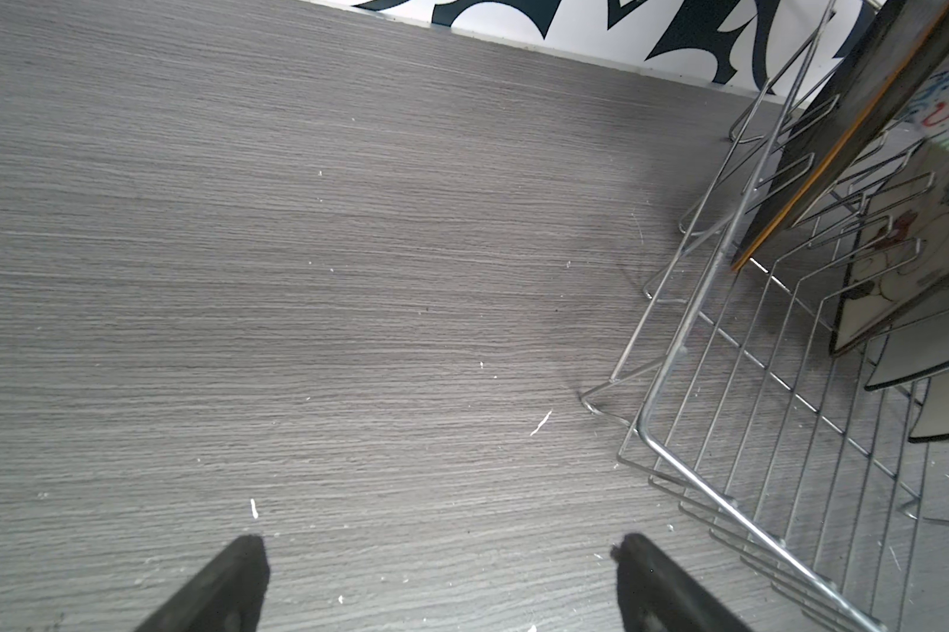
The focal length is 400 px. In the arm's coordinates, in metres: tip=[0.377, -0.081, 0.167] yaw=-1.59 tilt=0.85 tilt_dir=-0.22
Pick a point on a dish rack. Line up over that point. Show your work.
Dish rack: at (806, 495)
Where the gripper would land: (374, 523)
Error right in the picture ≈ 0.332 m
Error up in the picture ≈ 0.012 m
Picture right, in the arm's axes = (cos(yaw), sin(yaw)) = (cos(-1.59), sin(-1.59)) = (-0.019, -1.000)
Picture up, in the arm's axes = (-sin(yaw), cos(yaw)) = (1.000, -0.019)
Move = error right × picture right + error up × picture up = 0.332 × (-0.019, -1.000) + 0.012 × (1.000, -0.019) = (0.006, -0.332) m
New position = tip + move = (0.377, -0.081) + (0.006, -0.332) = (0.383, -0.413) m
Length of the move = √(0.006² + (-0.332)²) = 0.332 m
Lined up before the move (within 0.02 m)? 0.332 ≥ 0.02, so no
